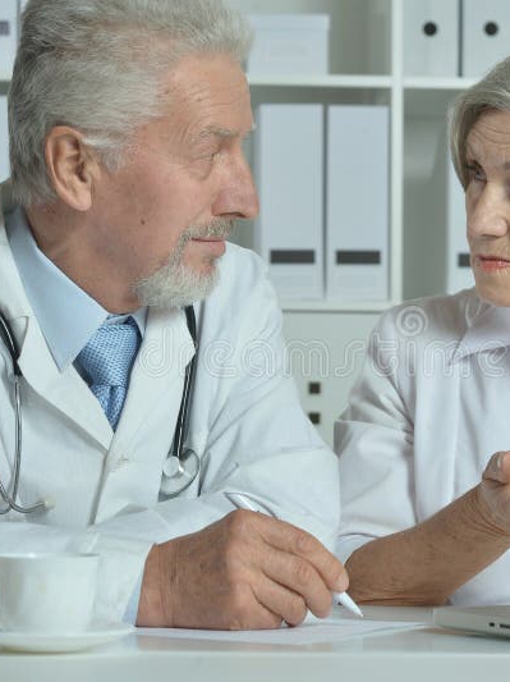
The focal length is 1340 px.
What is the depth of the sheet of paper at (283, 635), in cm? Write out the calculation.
Opposite edges: (154, 637), (423, 621)
Real size ~ 21.9 cm
Size in pixels = sqrt((423 - 154)**2 + (637 - 621)**2) = 269 px
Depth = focal length * real size / size in pixels = 1340 * 21.9 / 269 = 109.1 cm
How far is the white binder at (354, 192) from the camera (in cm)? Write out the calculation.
Opposite edges: (356, 105), (356, 302)
Real size ~ 37.5 cm
Size in pixels = 302 - 105 = 197 px
Depth = focal length * real size / size in pixels = 1340 * 37.5 / 197 = 255.1 cm
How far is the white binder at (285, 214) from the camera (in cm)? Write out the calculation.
Opposite edges: (289, 104), (289, 301)
Real size ~ 37.1 cm
Size in pixels = 301 - 104 = 197 px
Depth = focal length * real size / size in pixels = 1340 * 37.1 / 197 = 252.4 cm
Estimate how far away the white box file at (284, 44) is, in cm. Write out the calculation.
Opposite edges: (251, 44), (328, 44)
Real size ~ 15.2 cm
Size in pixels = 328 - 251 = 77 px
Depth = focal length * real size / size in pixels = 1340 * 15.2 / 77 = 264.5 cm
